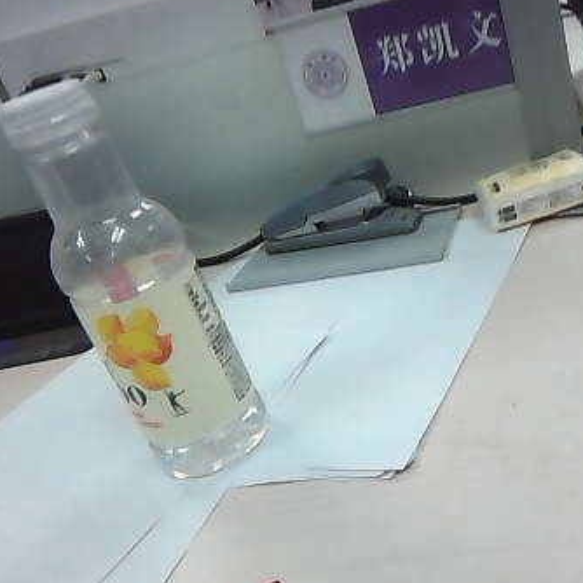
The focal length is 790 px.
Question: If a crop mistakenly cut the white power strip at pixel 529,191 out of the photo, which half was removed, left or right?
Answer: Right

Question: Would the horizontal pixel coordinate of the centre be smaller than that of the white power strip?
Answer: Yes

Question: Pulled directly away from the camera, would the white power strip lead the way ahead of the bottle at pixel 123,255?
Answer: Yes

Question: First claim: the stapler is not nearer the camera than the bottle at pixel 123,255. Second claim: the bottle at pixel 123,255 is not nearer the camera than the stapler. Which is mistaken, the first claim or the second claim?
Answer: The second claim

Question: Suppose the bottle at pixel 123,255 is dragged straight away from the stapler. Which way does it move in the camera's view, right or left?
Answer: Left

